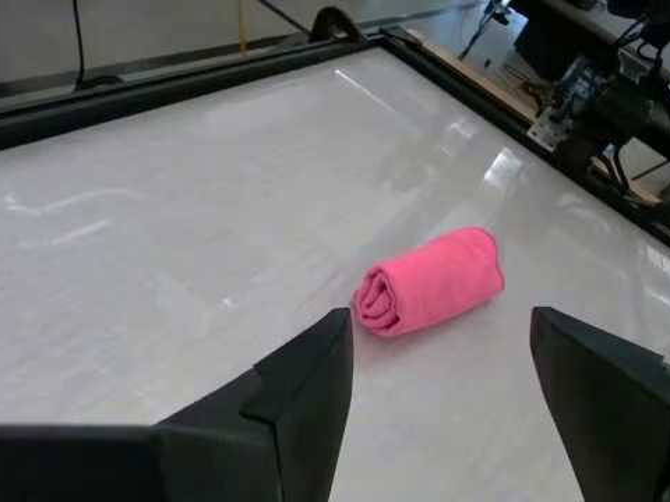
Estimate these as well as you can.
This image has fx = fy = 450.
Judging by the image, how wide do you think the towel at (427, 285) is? 2.3 in
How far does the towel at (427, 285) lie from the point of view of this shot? 13.1 in
